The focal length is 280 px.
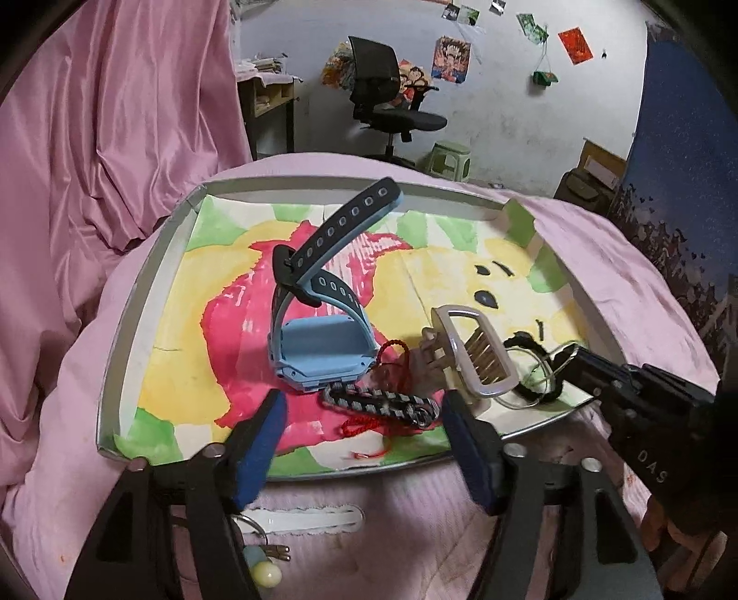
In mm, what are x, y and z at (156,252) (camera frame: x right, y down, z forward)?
(-146, -48, 155)

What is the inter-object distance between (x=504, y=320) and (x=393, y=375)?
111mm

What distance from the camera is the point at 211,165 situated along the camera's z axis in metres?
0.610

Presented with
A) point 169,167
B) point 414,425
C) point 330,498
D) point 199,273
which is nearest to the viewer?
point 330,498

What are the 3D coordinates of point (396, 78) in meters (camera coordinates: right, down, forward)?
(0.196, -1.492, 1.256)

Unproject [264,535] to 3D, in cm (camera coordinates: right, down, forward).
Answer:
(-4.2, 8.9, 8.8)

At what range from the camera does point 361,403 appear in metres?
0.134

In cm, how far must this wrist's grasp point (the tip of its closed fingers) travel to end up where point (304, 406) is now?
3.2

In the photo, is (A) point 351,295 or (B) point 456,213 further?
(B) point 456,213

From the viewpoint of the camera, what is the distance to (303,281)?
9.9 centimetres

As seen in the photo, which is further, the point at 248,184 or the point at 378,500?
the point at 248,184

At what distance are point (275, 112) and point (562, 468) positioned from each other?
82.27 inches

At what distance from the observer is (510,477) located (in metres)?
0.063

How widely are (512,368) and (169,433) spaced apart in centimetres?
18.0

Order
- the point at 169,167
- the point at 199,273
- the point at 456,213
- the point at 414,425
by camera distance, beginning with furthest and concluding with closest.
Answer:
the point at 169,167 > the point at 456,213 > the point at 199,273 > the point at 414,425

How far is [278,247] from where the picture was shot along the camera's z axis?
0.106m

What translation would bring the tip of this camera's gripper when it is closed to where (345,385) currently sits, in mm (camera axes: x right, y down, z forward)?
(-9, -2, 11)

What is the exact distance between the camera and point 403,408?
131 mm

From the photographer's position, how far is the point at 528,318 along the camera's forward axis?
212 millimetres

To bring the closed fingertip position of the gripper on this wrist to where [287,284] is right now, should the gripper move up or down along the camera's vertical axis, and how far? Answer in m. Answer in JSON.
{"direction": "up", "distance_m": 0.048}

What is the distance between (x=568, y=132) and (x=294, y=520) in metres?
2.869

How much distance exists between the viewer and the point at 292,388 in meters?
0.143

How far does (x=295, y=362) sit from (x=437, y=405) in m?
0.075

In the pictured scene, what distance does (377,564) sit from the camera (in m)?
0.087

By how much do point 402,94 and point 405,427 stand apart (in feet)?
6.802

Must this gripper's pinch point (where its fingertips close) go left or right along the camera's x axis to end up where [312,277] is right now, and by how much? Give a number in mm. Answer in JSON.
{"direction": "left", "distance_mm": 19}

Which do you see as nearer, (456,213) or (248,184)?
(248,184)
